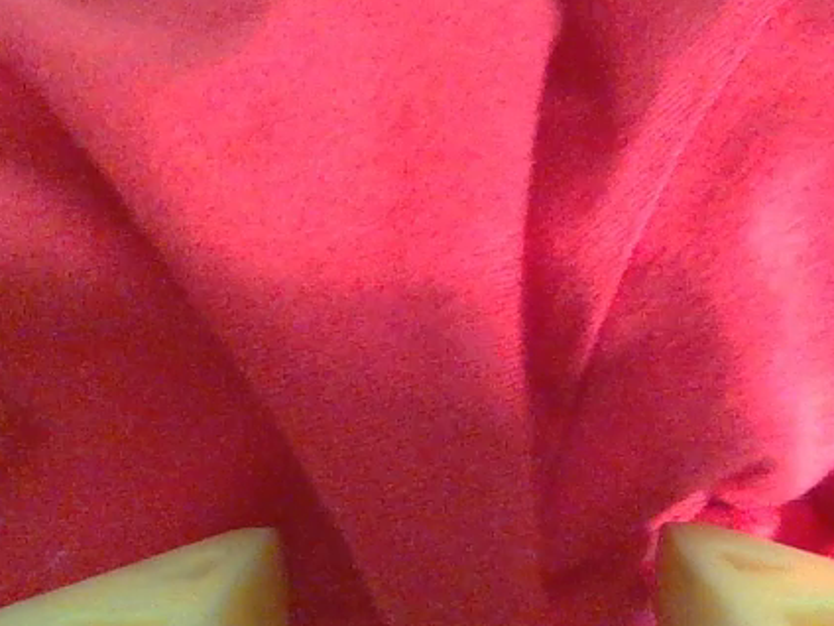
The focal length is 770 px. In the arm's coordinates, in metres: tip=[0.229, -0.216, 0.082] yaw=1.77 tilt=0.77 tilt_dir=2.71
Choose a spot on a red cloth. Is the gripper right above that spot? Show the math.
Red cloth: pixel (461, 197)
Spot straight below the gripper: (471, 559)
Error right in the image ~ -0.006 m
Error up in the image ~ 0.043 m
Image right, in the arm's axes = (cos(yaw), sin(yaw)) = (cos(1.77), sin(1.77)) = (-0.198, 0.980)
Image up, in the arm's axes = (-sin(yaw), cos(yaw)) = (-0.980, -0.198)
Move = error right * image right + error up * image up = -0.006 * (-0.198, 0.980) + 0.043 * (-0.980, -0.198) = (-0.041, -0.014) m
Target = tip + move = (0.229, -0.216) + (-0.041, -0.014) = (0.188, -0.230) m
Length of the move = sqrt((-0.041)**2 + (-0.014)**2) = 0.043 m
Lined up (within 0.02 m)? 0.043 >= 0.02, so no
